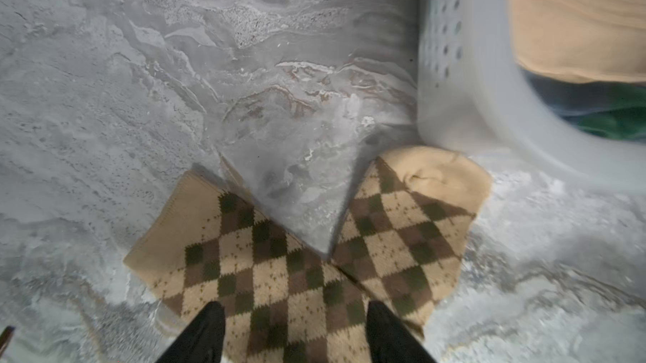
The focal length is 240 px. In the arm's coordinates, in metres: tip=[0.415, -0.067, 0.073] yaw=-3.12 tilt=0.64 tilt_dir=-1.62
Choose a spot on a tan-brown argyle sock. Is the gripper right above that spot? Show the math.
Tan-brown argyle sock: pixel (293, 260)
Going straight down, the gripper lands at: (293, 284)
Gap right in the picture ≈ 0.000 m
Gap up in the picture ≈ 0.013 m
Picture right, in the arm's axes = (cos(yaw), sin(yaw)) = (cos(-3.12), sin(-3.12)) = (-1.000, -0.022)
Picture up, in the arm's axes = (-sin(yaw), cos(yaw)) = (0.022, -1.000)
Move = gap right * picture right + gap up * picture up = 0.000 * (-1.000, -0.022) + 0.013 * (0.022, -1.000) = (0.000, -0.013) m
Target = tip + move = (0.415, -0.067) + (0.000, -0.013) = (0.415, -0.080) m
Length of the move = sqrt(0.000^2 + (-0.013)^2) = 0.013 m
Lined up (within 0.02 m)? 0.013 < 0.02, so yes
